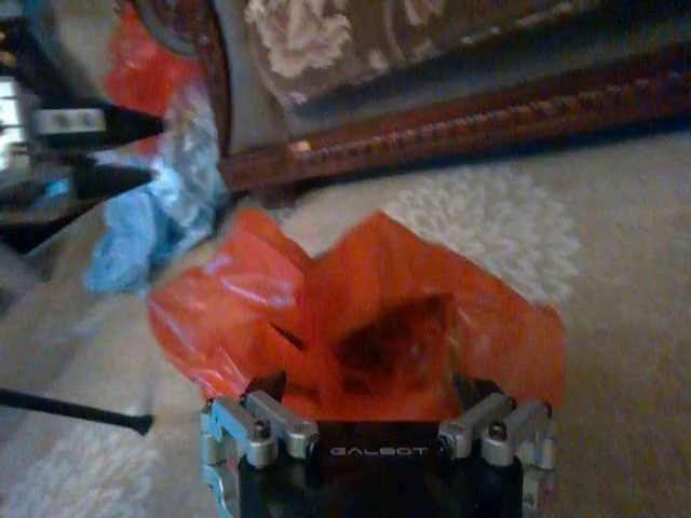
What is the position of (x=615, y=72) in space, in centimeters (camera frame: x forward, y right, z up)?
(60.8, 46.3, 25.1)

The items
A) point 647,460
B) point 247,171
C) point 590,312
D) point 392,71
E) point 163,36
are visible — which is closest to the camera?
point 647,460

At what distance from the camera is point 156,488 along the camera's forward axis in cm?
60.5

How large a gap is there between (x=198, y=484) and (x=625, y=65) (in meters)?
0.897

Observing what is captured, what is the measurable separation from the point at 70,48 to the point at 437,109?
7.041 feet

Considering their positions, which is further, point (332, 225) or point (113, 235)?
point (113, 235)

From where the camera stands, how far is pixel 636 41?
22.91 inches

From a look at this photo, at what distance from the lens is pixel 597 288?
0.561 m

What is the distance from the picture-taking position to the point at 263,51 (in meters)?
0.721

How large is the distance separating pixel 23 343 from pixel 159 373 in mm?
700

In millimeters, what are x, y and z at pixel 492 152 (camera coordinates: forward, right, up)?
(860, 352, 208)

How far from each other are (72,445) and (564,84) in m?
1.124

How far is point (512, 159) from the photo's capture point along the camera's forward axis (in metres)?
0.825

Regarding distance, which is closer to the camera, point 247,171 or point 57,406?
point 57,406

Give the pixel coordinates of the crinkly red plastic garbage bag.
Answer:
(367, 313)

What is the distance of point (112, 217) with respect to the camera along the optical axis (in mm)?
1085

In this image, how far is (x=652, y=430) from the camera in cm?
42.6

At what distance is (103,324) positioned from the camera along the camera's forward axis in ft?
3.348
